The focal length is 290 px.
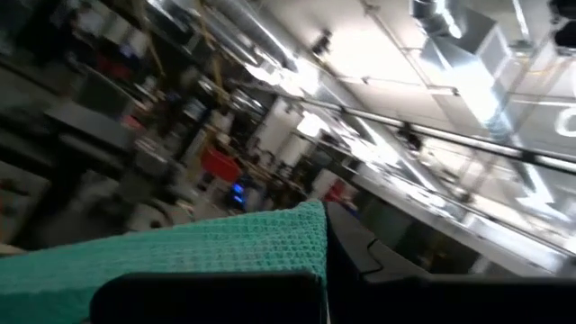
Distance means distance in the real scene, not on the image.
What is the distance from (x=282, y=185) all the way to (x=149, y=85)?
262.1cm

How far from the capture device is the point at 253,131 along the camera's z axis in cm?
570.9

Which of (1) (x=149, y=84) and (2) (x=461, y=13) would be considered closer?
(2) (x=461, y=13)

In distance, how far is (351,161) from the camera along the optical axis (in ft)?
18.682

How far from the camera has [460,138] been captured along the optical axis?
2851 mm

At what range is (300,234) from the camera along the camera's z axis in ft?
0.251

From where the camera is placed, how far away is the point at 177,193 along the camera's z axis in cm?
107.2

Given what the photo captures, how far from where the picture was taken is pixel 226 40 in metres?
5.175

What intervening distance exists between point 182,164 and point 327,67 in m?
4.419

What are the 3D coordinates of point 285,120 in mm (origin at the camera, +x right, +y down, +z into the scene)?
(-84, -852, 5731)

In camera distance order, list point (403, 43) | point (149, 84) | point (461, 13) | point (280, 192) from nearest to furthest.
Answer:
1. point (461, 13)
2. point (403, 43)
3. point (149, 84)
4. point (280, 192)

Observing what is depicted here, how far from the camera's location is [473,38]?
2.218 metres

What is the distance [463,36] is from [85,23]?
16.278 feet

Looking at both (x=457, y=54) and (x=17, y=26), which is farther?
(x=17, y=26)

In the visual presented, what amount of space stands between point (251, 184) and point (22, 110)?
4424mm

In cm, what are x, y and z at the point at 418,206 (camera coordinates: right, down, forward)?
(244.8, 82.0, 557.0)

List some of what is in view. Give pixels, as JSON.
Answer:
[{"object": "flat strip", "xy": [207, 252]}]

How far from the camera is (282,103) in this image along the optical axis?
572.9cm
